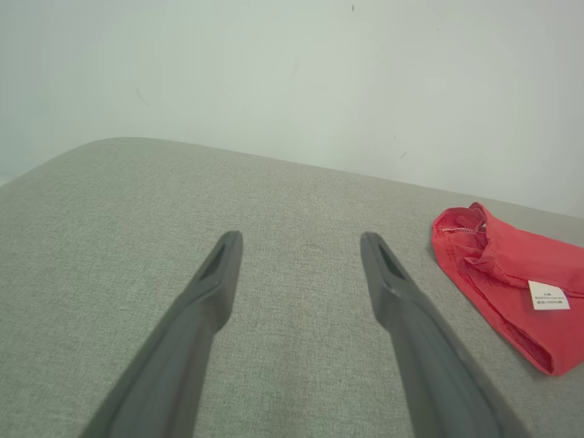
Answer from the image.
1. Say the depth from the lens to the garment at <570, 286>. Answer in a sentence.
Measured from the camera, the garment at <570, 286> is 0.259 m away.
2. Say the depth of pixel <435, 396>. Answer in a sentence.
Measured from the camera, pixel <435, 396> is 0.056 m away.
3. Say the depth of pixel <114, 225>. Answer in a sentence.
Measured from the camera, pixel <114, 225> is 0.268 m away.
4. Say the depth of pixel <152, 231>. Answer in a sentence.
Measured from the camera, pixel <152, 231> is 0.268 m away.
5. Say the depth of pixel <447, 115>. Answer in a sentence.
Measured from the camera, pixel <447, 115> is 0.618 m away.
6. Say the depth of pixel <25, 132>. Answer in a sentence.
Measured from the camera, pixel <25, 132> is 0.650 m away.
